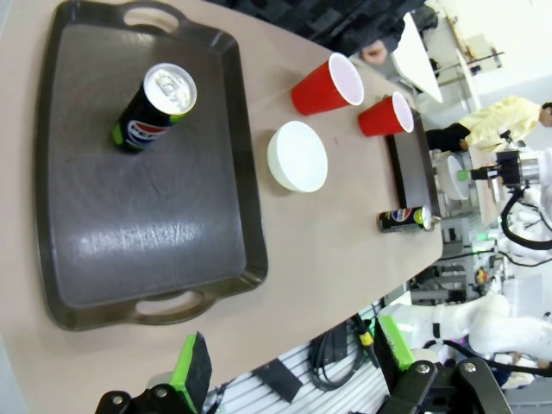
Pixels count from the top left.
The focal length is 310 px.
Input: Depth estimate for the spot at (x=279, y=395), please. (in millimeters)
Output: 610 millimeters
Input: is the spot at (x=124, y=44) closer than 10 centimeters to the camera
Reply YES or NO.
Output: NO
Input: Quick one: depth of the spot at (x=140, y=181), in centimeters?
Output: 34.6 centimeters
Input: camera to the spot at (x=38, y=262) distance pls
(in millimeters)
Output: 251 millimeters
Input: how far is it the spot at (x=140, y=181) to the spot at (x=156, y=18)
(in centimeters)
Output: 24.0 centimeters
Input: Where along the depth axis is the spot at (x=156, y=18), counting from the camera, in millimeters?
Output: 364 millimeters
